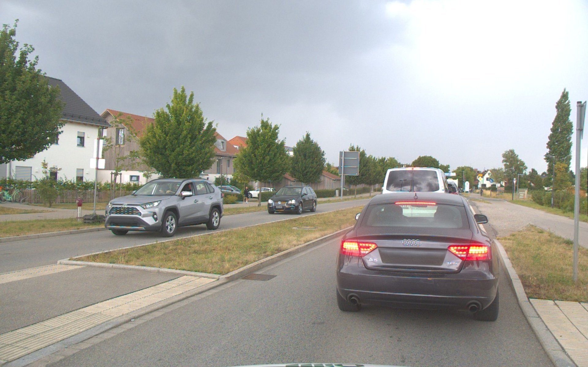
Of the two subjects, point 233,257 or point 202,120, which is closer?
point 233,257

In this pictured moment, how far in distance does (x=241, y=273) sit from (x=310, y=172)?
4254 centimetres

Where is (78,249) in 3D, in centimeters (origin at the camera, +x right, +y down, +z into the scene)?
(-509, 152, 1145)

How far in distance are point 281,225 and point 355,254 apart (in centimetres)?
1231

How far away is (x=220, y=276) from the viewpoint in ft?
26.0

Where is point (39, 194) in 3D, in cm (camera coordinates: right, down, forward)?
(-1568, 82, 2984)

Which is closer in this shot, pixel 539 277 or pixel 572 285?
pixel 572 285

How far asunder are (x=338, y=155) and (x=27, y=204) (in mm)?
37630

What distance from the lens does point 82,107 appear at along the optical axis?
4276cm

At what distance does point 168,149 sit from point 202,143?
6.24 feet

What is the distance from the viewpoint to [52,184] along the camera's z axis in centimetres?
3322

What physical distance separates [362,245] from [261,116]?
35884mm

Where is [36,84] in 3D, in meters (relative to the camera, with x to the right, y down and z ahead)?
(-9.18, -3.22, 17.33)

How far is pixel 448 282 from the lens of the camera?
478cm

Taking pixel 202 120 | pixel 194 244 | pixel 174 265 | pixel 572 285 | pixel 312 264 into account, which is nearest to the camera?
pixel 572 285

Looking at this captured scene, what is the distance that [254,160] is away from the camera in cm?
3912

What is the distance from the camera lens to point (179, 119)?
92.1ft

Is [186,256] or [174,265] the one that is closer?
[174,265]

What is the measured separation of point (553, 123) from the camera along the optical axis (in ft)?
240

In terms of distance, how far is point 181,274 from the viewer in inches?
320

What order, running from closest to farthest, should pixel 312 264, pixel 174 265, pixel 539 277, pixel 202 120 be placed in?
pixel 539 277 → pixel 174 265 → pixel 312 264 → pixel 202 120

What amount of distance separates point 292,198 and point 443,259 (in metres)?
20.8

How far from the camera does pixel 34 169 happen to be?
36344 mm
